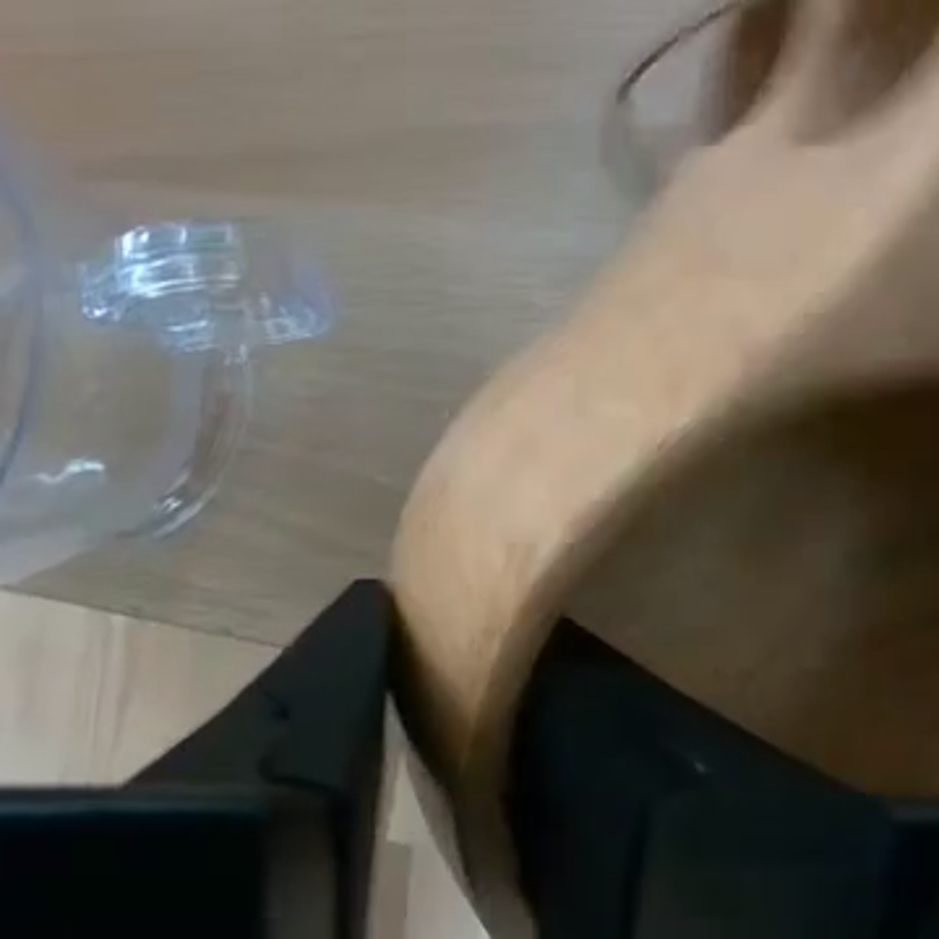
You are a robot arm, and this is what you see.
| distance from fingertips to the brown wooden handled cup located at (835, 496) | 5.8 cm |
